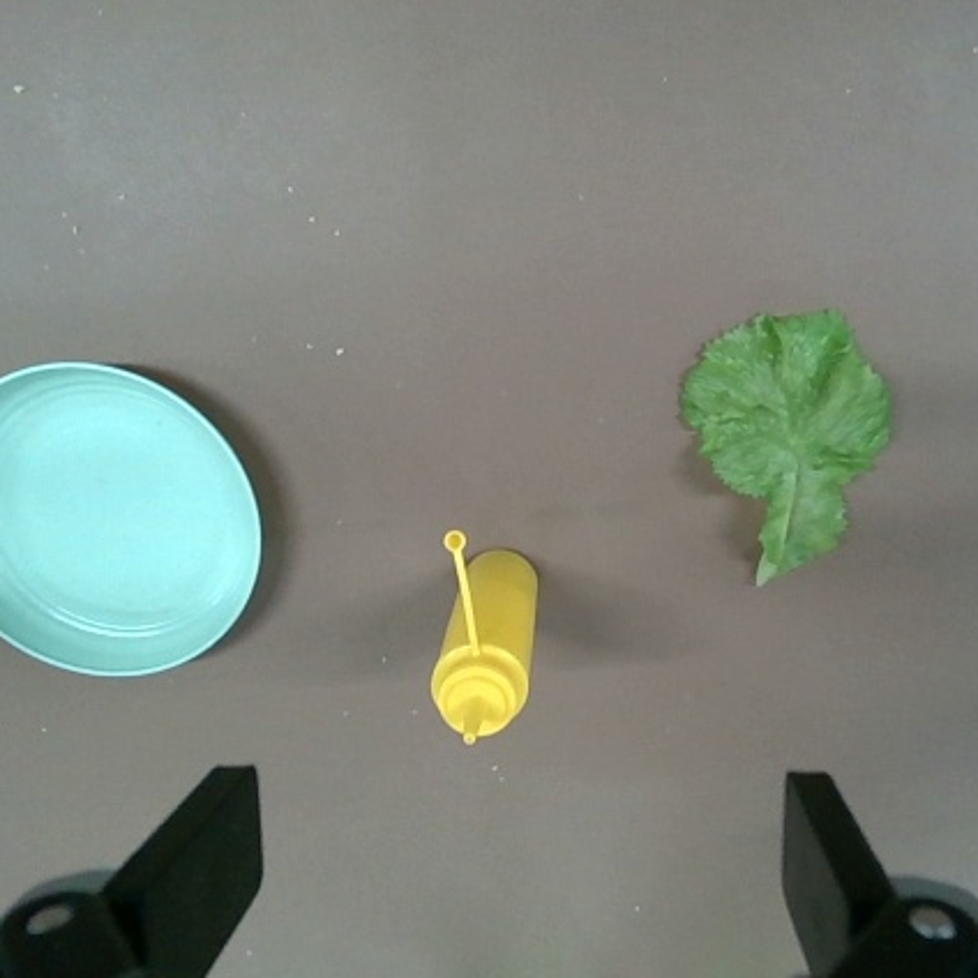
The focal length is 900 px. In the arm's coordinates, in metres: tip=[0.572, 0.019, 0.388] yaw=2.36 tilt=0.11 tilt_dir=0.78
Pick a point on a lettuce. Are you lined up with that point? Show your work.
Lettuce: at (787, 416)
Spot straight below the gripper: (565, 420)
Offset right in the picture: about 0.133 m
Offset up in the picture: about 0.002 m
Picture right, in the arm's axes = (cos(yaw), sin(yaw)) = (cos(2.36), sin(2.36)) = (-0.710, 0.704)
Picture up, in the arm's axes = (-sin(yaw), cos(yaw)) = (-0.704, -0.710)
Move = offset right * picture right + offset up * picture up = 0.133 * (-0.710, 0.704) + 0.002 * (-0.704, -0.710) = (-0.096, 0.092) m
Target = tip + move = (0.572, 0.019) + (-0.096, 0.092) = (0.476, 0.111) m
Length of the move = sqrt((-0.096)^2 + 0.092^2) = 0.133 m
Lined up (within 0.02 m)? 0.133 >= 0.02, so no
